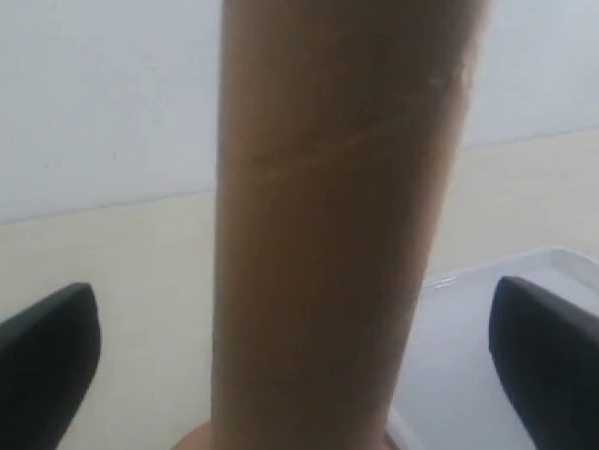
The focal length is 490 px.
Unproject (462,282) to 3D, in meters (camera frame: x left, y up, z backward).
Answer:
(-0.129, -0.045, -0.389)

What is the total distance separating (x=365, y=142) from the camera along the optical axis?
0.089 m

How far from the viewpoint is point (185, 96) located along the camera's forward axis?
438mm

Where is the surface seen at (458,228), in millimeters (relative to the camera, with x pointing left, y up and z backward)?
(-151, -3, -466)

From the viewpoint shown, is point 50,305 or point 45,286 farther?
point 45,286

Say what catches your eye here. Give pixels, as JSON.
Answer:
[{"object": "tube", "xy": [339, 228]}]

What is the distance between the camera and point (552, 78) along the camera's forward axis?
656mm

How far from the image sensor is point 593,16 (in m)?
0.630

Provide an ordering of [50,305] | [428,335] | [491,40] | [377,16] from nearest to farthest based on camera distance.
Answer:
[377,16], [50,305], [428,335], [491,40]

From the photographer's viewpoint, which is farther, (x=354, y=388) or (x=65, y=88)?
(x=65, y=88)

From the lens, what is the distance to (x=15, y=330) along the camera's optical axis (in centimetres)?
8.9

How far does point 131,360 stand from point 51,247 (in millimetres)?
149

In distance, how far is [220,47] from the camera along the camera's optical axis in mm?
430

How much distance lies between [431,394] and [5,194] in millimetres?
366

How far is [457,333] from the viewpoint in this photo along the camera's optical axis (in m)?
0.334

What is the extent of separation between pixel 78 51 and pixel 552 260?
1.414 ft

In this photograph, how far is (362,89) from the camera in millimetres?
84

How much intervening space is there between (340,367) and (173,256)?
296 millimetres
